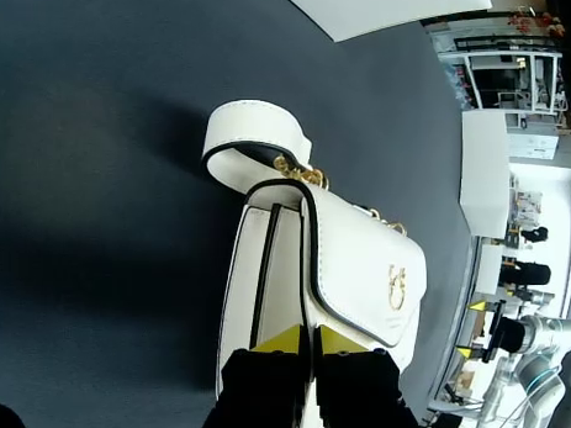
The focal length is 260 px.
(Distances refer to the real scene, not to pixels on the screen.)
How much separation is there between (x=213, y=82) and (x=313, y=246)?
4.42 inches

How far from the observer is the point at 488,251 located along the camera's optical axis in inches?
52.39

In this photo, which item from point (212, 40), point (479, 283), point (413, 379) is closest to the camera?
point (212, 40)

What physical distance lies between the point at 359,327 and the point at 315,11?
233 mm

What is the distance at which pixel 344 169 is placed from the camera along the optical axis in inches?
8.96

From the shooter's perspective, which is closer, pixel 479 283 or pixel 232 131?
pixel 232 131

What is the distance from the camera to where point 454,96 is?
584 millimetres

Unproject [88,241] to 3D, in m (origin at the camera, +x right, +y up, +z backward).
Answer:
(-0.096, -0.010, -0.099)

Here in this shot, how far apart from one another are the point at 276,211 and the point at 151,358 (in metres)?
0.111

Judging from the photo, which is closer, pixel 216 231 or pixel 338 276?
pixel 338 276

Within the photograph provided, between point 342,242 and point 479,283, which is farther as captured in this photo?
point 479,283

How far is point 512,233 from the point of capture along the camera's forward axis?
3525 mm

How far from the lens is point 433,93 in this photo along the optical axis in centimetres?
42.4

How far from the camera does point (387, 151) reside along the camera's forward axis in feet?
0.931

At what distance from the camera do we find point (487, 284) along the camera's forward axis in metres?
1.294

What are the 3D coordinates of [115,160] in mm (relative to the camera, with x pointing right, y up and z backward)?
(-84, 28, -107)

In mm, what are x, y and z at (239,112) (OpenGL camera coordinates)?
(-22, 47, -113)

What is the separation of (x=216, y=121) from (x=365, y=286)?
0.114 m

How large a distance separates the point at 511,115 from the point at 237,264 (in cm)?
447.5

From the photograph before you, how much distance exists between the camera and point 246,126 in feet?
0.369

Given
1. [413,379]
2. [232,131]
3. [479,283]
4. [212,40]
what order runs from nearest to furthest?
[232,131] < [212,40] < [413,379] < [479,283]

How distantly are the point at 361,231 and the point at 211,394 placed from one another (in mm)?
148

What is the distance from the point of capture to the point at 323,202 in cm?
12.6
